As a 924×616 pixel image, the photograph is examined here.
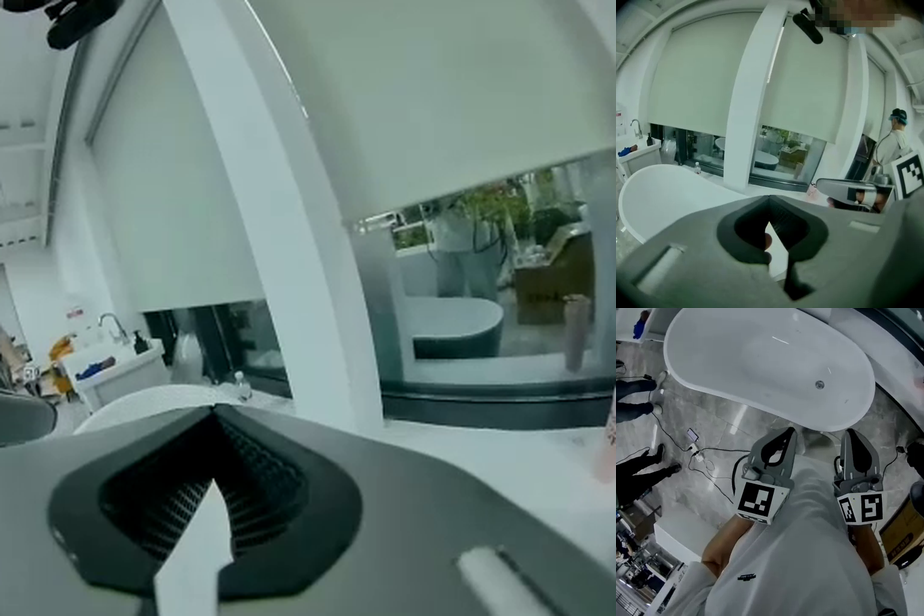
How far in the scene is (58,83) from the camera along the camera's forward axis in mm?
759

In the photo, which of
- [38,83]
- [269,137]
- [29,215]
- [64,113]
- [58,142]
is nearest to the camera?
[269,137]

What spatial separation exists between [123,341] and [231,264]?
103.7 centimetres

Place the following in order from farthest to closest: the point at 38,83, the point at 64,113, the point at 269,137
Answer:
the point at 64,113 → the point at 38,83 → the point at 269,137

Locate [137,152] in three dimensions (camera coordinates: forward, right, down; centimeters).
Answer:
(105.8, -89.8, -88.7)

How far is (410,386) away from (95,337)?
2801 millimetres

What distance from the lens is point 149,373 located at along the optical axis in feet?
3.88

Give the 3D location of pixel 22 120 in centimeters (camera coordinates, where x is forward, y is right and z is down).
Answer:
(87.9, -213.4, -154.5)

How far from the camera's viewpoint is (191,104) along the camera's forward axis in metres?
0.77

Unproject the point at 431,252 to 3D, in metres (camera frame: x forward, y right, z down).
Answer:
(0.856, 0.410, -0.171)

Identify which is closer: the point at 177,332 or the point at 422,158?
the point at 422,158

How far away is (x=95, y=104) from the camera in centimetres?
107.6

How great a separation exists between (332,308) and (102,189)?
203.1cm

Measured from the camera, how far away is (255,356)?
1.51 metres

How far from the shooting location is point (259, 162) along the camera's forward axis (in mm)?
568

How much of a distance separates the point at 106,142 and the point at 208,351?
165.7 cm

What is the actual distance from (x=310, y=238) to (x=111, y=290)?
5.878 feet

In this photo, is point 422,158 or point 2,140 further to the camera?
point 2,140

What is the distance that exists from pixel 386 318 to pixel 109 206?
6.504 ft

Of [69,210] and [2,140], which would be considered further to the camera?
[69,210]

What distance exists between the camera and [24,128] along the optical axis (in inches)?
37.90

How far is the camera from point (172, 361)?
1.75 metres

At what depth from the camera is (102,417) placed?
0.79 metres
